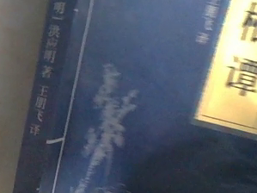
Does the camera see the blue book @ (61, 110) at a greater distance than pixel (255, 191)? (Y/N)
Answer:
N
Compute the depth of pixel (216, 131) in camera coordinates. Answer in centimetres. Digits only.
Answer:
12.2
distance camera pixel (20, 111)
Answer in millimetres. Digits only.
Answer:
110
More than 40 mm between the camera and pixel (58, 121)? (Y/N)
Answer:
Y
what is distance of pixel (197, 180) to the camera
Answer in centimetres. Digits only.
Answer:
12.3
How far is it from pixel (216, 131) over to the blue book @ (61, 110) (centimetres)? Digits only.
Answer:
5.8
